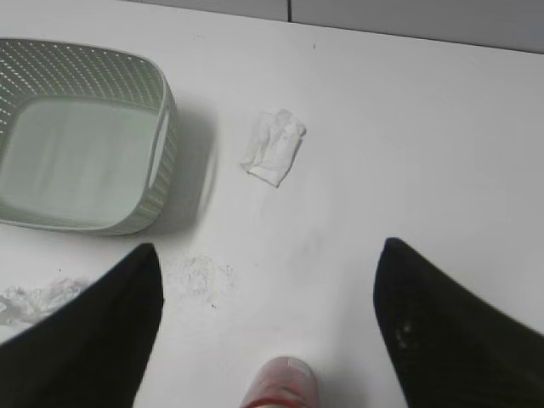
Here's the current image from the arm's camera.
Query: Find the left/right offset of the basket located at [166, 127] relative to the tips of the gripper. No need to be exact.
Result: Close to 77 millimetres left.
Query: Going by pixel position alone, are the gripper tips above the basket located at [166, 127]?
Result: No.
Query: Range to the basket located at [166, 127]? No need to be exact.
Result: 328 millimetres from the camera.
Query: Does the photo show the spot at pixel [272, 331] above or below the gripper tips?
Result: In the photo, the spot at pixel [272, 331] is below the gripper tips.
